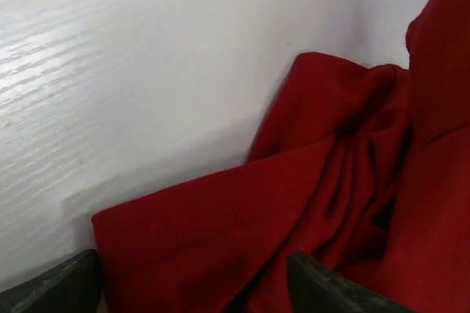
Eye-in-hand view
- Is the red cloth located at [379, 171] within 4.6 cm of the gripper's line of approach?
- Nope
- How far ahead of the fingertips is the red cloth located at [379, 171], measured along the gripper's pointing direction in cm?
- The along-axis distance from the fingertips to the red cloth located at [379, 171] works out to 5.3 cm.
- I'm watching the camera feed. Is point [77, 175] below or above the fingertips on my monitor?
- In the photo, point [77, 175] is above the fingertips.
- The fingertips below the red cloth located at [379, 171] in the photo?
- Yep.
